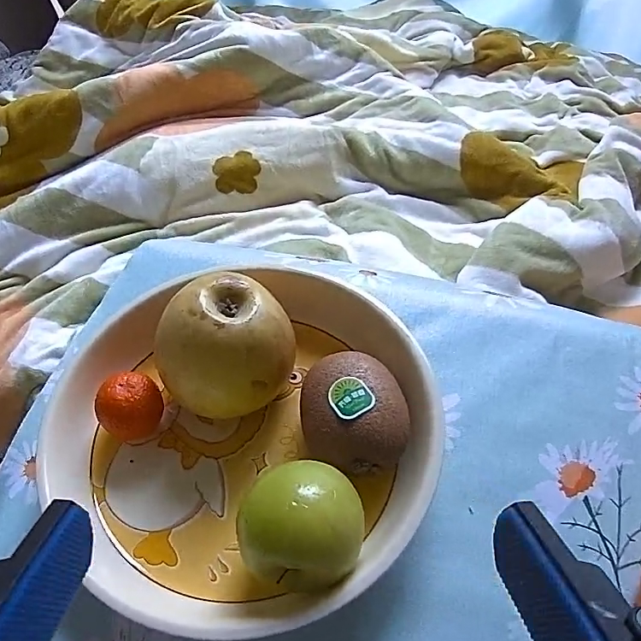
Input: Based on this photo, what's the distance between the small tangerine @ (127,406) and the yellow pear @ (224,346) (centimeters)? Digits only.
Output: 6.2
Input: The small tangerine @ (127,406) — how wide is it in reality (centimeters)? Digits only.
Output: 3.7
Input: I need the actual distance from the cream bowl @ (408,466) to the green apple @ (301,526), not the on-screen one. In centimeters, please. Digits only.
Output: 6.7
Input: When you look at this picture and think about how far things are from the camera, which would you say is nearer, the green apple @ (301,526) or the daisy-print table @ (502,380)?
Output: green apple
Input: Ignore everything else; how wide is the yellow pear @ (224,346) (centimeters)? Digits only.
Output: 6.9
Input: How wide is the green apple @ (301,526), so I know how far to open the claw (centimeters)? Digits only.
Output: 4.9
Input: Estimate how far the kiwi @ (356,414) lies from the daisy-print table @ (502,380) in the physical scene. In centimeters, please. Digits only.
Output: 10.2
